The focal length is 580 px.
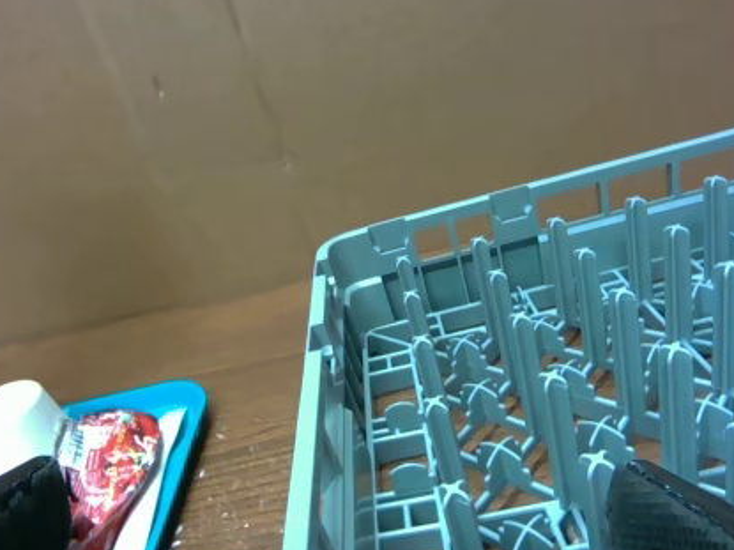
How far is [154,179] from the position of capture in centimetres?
61.0

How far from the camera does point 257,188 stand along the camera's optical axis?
23.90 inches

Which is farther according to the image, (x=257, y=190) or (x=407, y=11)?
(x=257, y=190)

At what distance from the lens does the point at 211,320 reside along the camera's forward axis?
2.040ft

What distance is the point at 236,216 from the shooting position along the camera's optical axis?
62.3cm

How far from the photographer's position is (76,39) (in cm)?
54.9

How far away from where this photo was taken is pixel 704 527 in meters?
0.073

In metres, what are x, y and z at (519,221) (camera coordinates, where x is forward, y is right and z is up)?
(0.432, 0.112, 0.039)

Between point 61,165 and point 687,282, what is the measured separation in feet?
1.965

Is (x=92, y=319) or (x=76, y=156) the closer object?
(x=76, y=156)

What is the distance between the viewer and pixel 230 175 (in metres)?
0.603

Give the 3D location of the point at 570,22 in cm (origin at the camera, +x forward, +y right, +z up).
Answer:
(52.1, 18.1, 22.6)

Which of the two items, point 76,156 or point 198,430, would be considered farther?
point 76,156

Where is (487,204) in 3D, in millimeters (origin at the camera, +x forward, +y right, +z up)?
(425, 87, 52)

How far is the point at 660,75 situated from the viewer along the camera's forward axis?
536 mm

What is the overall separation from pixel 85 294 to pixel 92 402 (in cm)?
22.8

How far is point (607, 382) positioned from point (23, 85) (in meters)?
0.608

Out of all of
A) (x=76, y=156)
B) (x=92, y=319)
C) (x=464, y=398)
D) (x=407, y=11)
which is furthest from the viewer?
(x=92, y=319)

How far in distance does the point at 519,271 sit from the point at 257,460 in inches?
9.45

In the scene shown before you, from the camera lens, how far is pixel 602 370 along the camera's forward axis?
1.245ft

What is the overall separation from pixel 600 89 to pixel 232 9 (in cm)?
35.1

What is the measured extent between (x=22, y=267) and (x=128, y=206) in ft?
0.569

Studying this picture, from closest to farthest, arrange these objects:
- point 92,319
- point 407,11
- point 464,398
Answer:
point 464,398 < point 407,11 < point 92,319
